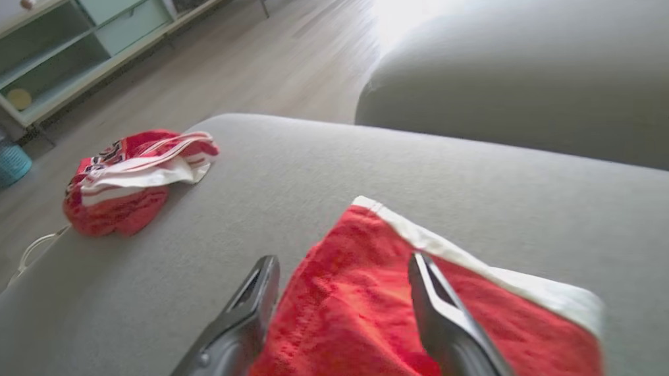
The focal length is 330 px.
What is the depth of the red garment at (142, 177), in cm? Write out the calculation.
Physical span ≈ 18.4 cm
Edges: (67, 217), (212, 142)
Span in the image = √((212 - 67)² + (217 - 142)²) = 163 px
Depth = focal length × physical span / span in the image = 330 × 18.4 / 163 = 37.3 cm
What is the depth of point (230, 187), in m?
0.357
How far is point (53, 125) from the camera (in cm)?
186.7
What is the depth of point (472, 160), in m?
0.291
